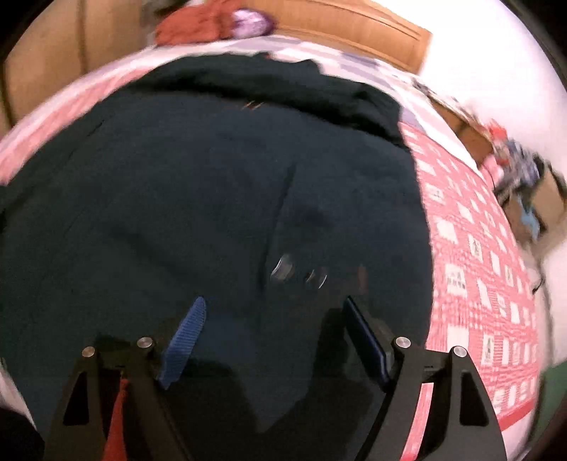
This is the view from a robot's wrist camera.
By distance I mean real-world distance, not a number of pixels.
**What is the Euclidean distance between the spot at pixel column 174, row 173 and the spot at pixel column 204, row 332? Answer in a sentence.**
It's about 13.7 centimeters.

**For this image, determine the depth of the spot at pixel column 174, row 173. Tell me briefly.**
Maybe 17.4 centimeters.

**Estimate how far from the lens the spot at pixel column 303, row 347 is. Answer in a sentence.**
It's about 12.1 centimeters away.

**Please compare the spot at pixel column 370, row 186 and the spot at pixel column 204, row 332 and say which is nearer to the camera. Tell me briefly.**
Should be the spot at pixel column 204, row 332.

**is the spot at pixel column 387, row 140 nearer to camera compared to the spot at pixel column 421, row 239
Answer yes or no.**
No.

